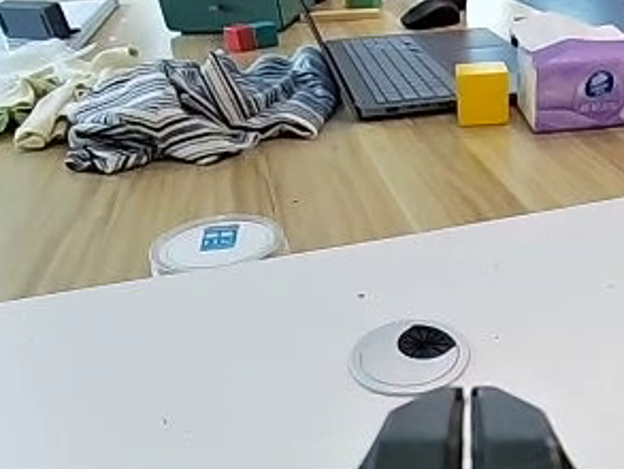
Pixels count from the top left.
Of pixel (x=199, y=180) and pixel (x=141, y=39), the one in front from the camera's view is pixel (x=199, y=180).
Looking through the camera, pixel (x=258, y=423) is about 0.28 m away.
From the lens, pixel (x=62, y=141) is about 0.69 m away.
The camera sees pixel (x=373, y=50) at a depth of 0.86 m.
